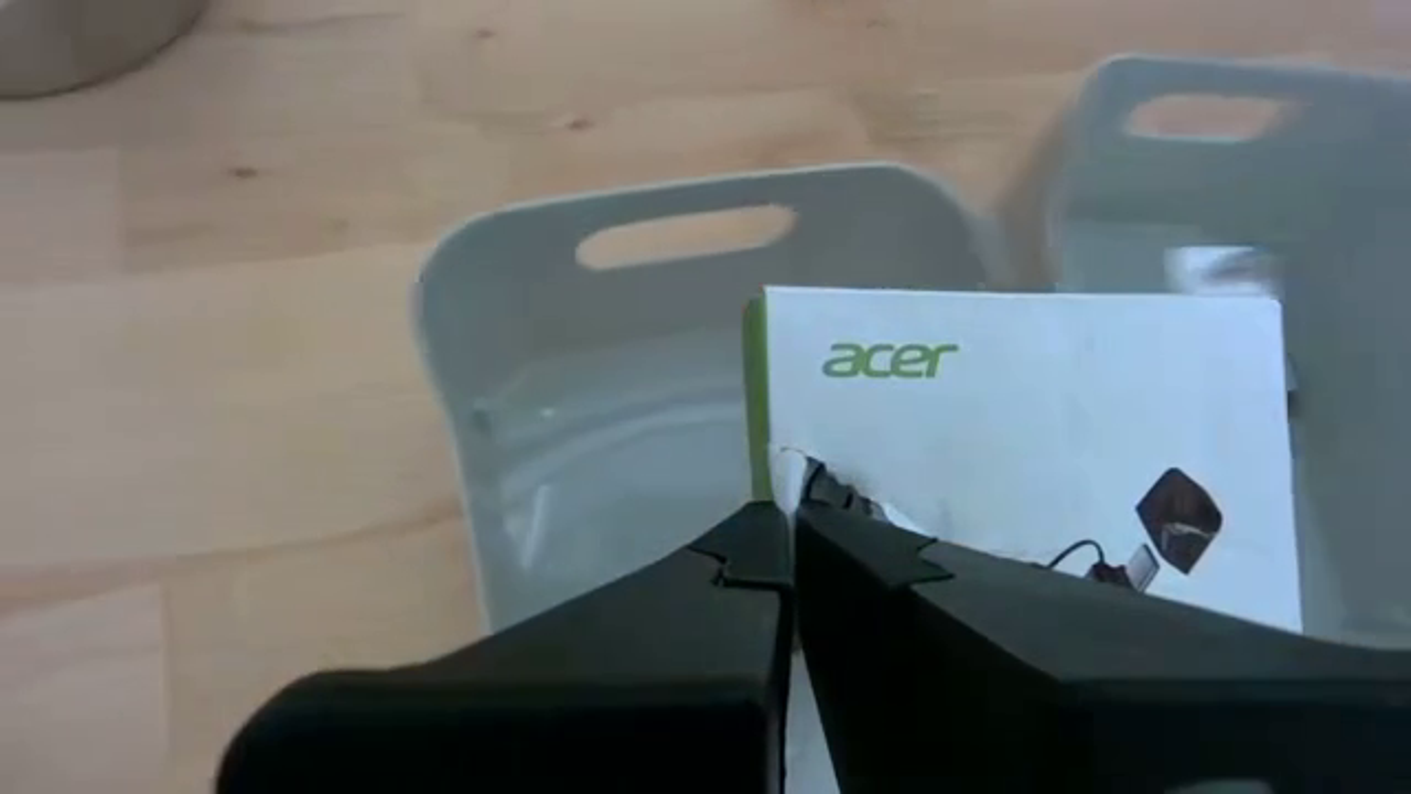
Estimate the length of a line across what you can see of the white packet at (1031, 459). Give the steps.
Physical size ~ 7.9 cm
Opposite edges: (769, 457), (1291, 462)
Size in the image = sqrt((1291 - 769)**2 + (462 - 457)**2) = 522 px
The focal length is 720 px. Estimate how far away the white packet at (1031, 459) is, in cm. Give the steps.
Distance from the camera = focal length * physical size / size in the image = 720 * 7.9 / 522 = 10.9 cm
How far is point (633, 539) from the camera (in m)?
0.223
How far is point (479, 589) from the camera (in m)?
0.207
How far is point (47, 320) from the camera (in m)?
0.210
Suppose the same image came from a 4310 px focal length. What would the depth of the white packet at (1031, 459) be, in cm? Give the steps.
Distance from the camera = focal length * physical size / size in the image = 4310 * 7.9 / 522 = 65.2 cm
